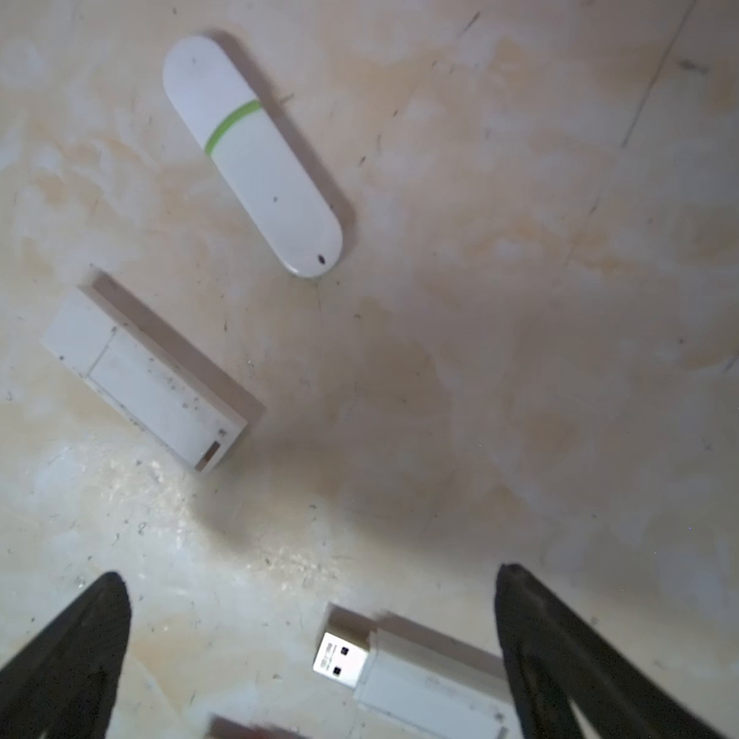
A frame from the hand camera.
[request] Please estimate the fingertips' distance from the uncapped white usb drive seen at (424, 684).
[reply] 1.8 in
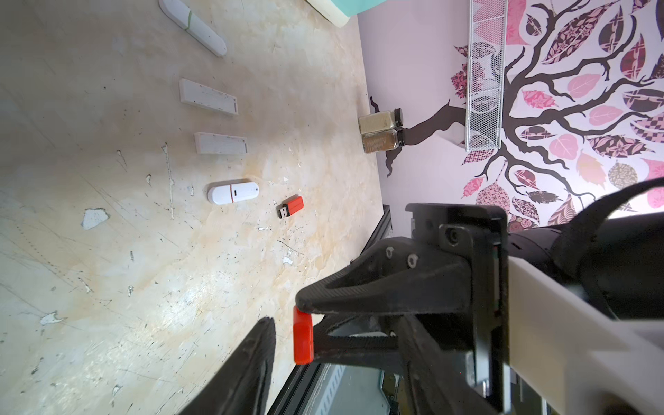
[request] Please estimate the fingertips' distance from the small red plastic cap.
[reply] 0.6 in
